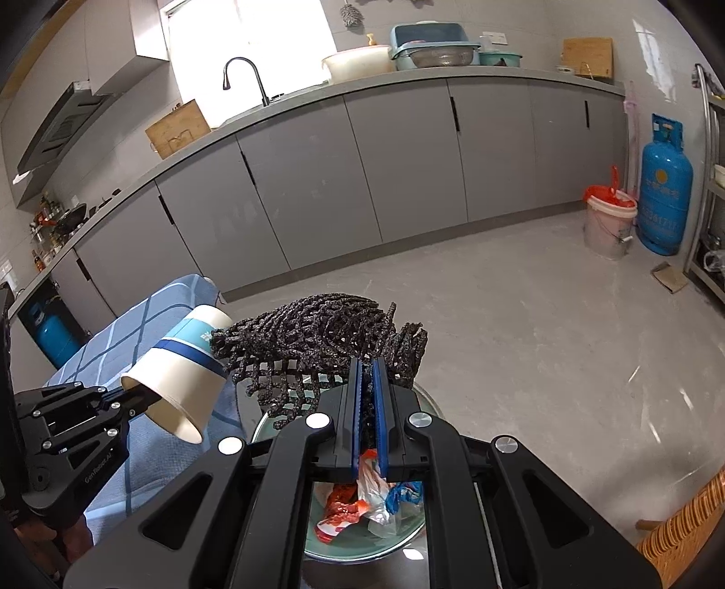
What is the Euclidean distance between the spot at pixel [515, 195] and the spot at pixel [184, 118]?
a: 66.2 cm
b: 106.8 cm
c: 41.1 cm
d: 172.2 cm
Answer: d: 172.2 cm
Is the spot at pixel [207, 439] less than 8 cm out from the lens?
a: Yes
b: No
Answer: b: No
I want to know how far the spot at pixel [515, 195] is from the camera.
a: 111.4 cm
b: 462.4 cm
c: 226.9 cm
d: 942.1 cm
Answer: a: 111.4 cm
The spot at pixel [559, 282] nearer to the lens than the spot at pixel [128, 304]?
a: No
b: Yes
Answer: b: Yes
For this image, is the spot at pixel [260, 103] less than 72 cm away from the camera?
a: Yes
b: No
Answer: b: No
